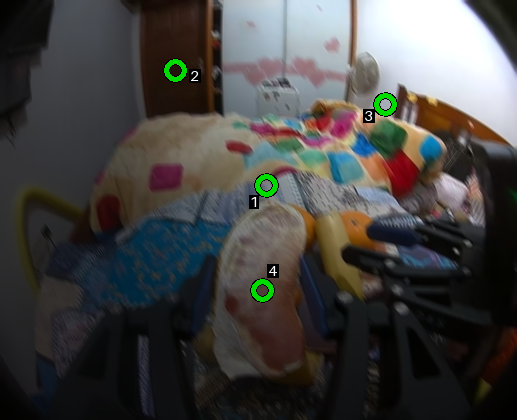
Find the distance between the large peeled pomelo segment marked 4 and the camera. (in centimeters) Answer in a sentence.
The depth is 10.0 centimetres.
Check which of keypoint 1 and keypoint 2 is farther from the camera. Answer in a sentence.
Keypoint 2 is farther.
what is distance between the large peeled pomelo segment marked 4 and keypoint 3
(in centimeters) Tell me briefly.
roughly 198.9 centimetres
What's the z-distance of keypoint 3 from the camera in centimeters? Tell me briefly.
136.9 centimetres, roughly.
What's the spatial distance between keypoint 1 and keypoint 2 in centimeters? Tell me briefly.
Approximately 238.1 centimetres.
